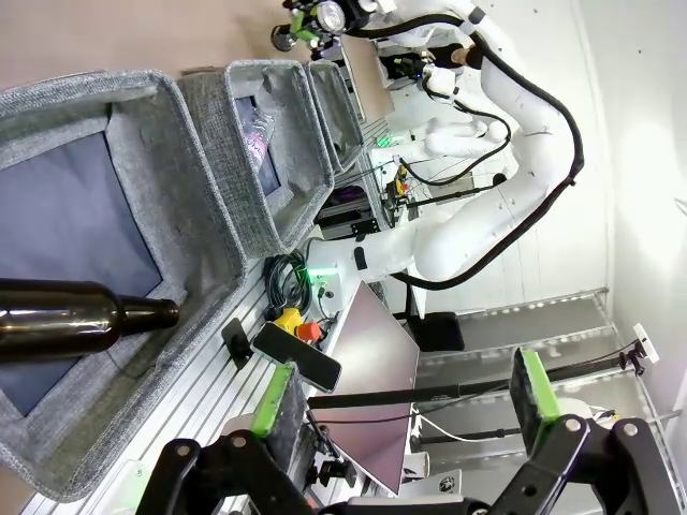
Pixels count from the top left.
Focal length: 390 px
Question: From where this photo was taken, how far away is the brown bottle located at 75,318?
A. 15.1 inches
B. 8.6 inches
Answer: B. 8.6 inches

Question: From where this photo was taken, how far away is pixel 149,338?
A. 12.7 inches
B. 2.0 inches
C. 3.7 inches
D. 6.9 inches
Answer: A. 12.7 inches

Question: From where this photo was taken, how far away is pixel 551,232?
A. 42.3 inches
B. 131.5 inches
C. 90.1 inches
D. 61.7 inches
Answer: B. 131.5 inches

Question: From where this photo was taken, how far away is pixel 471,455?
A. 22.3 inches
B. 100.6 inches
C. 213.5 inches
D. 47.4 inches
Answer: B. 100.6 inches

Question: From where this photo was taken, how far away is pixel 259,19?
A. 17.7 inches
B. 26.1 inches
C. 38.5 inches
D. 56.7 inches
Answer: B. 26.1 inches

